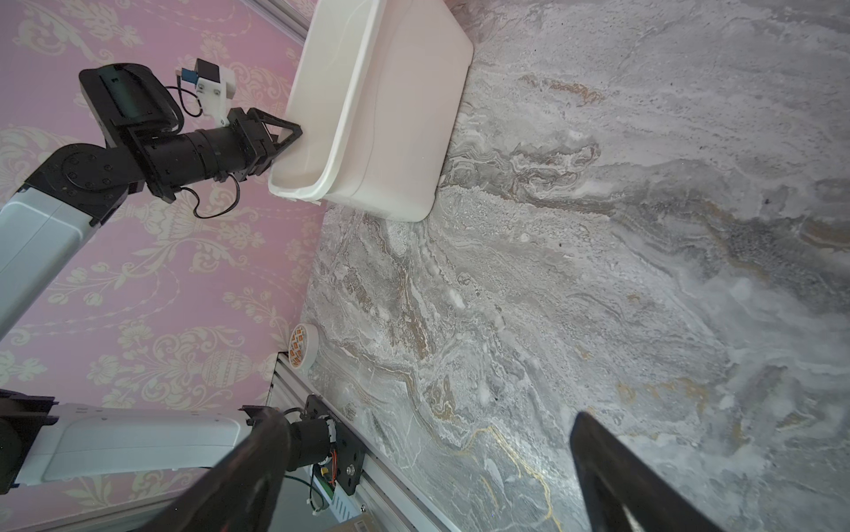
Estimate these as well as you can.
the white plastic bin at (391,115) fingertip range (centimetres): 36
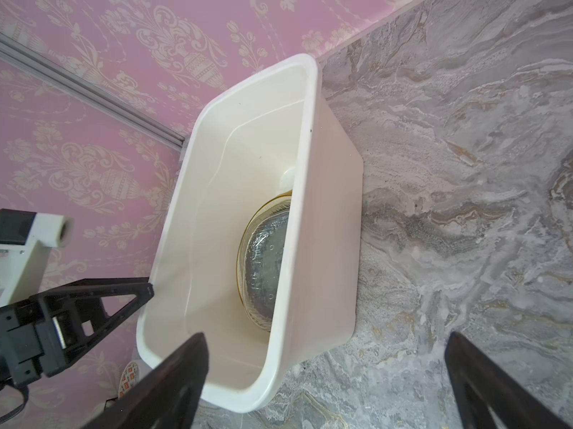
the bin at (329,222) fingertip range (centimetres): 19
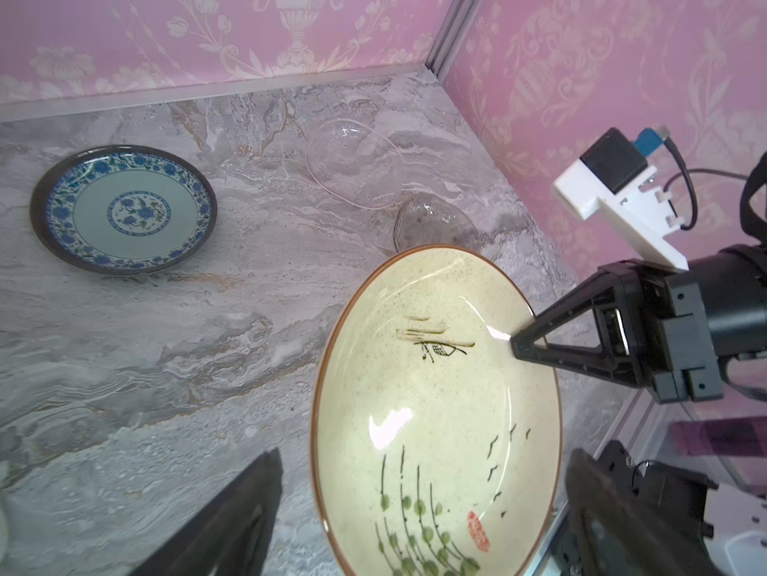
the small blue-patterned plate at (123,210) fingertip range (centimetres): 43
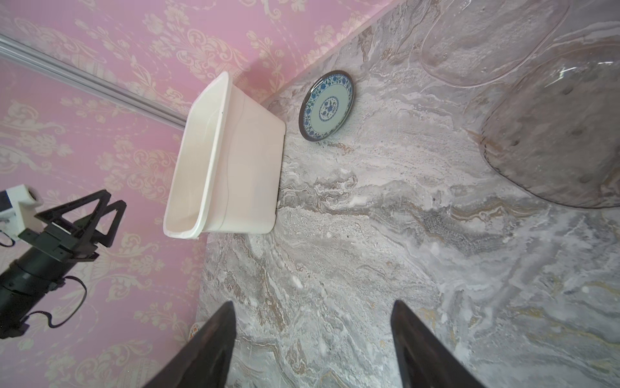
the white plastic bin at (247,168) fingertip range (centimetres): 41
